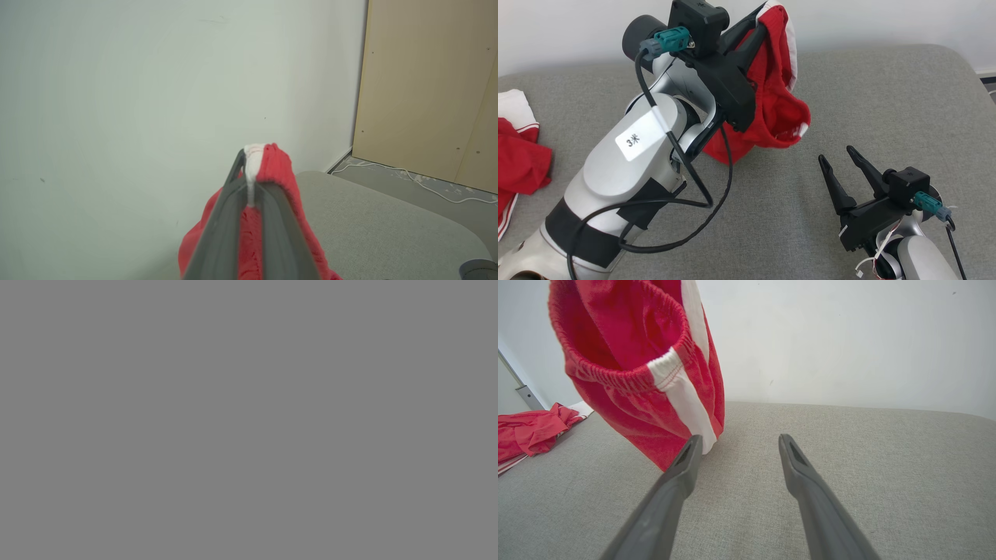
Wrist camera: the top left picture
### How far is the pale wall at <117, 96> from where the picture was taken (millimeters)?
Roughly 367 millimeters.

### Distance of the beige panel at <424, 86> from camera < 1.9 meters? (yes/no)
Yes.

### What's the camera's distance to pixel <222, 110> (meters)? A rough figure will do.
Roughly 0.53 meters.

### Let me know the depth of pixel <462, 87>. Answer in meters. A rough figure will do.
Roughly 0.79 meters.

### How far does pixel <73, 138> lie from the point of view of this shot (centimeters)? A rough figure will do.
Roughly 33 centimeters.

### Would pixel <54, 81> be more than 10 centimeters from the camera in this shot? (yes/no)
Yes.

